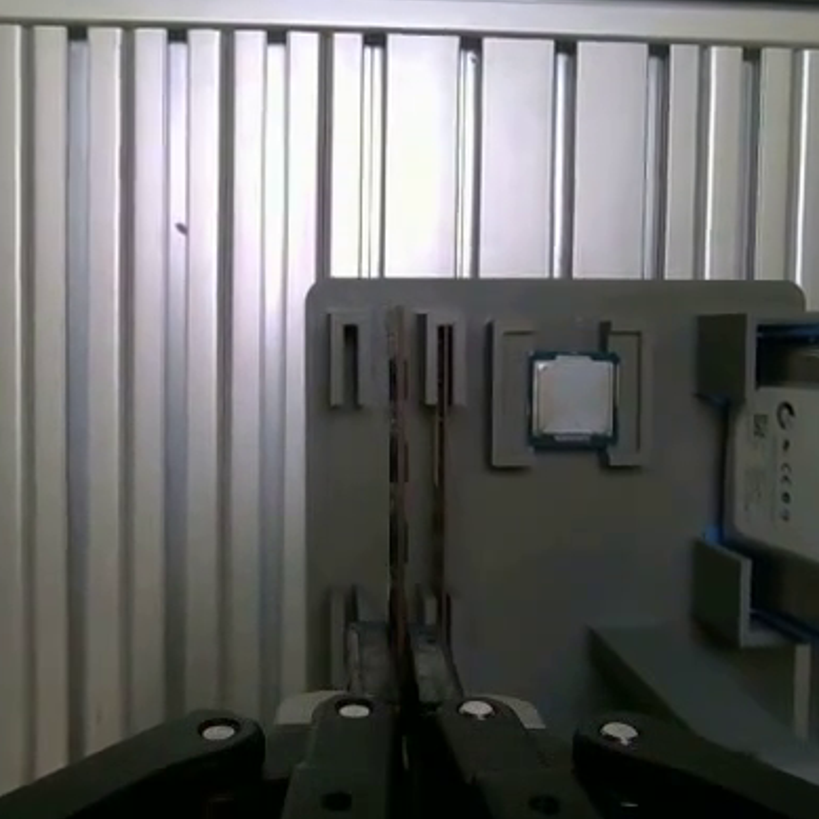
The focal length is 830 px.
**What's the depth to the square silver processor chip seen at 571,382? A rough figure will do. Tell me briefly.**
Close to 13 in.

